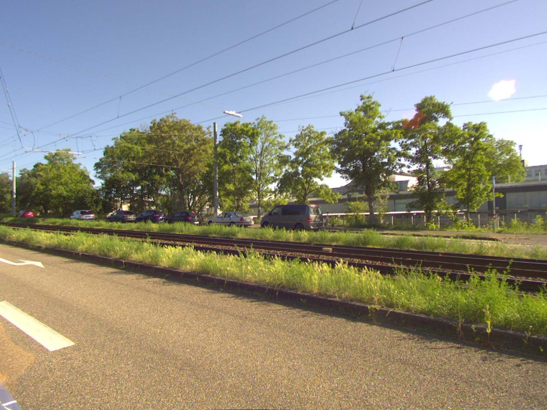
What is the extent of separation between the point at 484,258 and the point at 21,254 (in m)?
14.9

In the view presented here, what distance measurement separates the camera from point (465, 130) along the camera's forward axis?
25485mm

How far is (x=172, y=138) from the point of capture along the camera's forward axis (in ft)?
126

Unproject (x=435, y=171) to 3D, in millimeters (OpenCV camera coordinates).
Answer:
(12916, -2621, 28116)

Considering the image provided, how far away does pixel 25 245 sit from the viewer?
13.1 metres

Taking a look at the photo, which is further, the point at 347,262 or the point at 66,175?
the point at 66,175

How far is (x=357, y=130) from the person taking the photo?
94.4 feet

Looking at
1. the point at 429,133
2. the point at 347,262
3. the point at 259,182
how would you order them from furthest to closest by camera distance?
1. the point at 259,182
2. the point at 429,133
3. the point at 347,262

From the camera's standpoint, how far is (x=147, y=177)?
173 ft

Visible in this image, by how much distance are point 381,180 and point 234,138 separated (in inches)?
709

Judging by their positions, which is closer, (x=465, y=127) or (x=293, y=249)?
(x=293, y=249)

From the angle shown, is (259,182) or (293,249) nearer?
(293,249)

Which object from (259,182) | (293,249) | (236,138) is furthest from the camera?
(259,182)

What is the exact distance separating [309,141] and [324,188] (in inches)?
193

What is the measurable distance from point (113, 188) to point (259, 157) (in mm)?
30082

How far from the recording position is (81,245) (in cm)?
1081

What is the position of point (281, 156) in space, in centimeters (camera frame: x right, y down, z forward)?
(77, -475, 3471)

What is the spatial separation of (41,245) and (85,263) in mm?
5170

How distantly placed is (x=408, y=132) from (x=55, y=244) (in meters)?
24.1

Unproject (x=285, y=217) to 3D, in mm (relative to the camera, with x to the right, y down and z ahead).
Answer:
(801, 851, 24221)

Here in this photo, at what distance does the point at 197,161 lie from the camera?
1623 inches

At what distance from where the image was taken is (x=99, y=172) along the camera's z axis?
1800 inches

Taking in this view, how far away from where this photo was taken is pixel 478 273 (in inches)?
307
